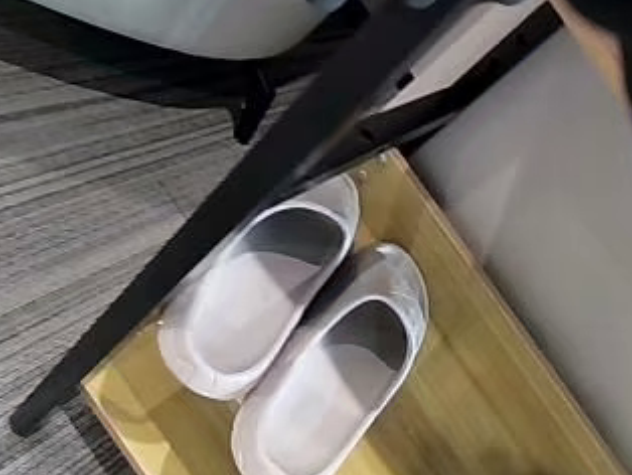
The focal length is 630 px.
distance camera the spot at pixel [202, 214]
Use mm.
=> 371 mm
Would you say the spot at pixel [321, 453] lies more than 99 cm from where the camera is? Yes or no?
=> no
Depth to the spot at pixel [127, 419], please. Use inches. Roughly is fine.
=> 23 in
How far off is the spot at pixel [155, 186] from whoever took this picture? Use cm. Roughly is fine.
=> 85 cm
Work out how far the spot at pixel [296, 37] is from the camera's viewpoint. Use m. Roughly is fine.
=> 0.85 m
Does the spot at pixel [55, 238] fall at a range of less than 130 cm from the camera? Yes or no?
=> yes
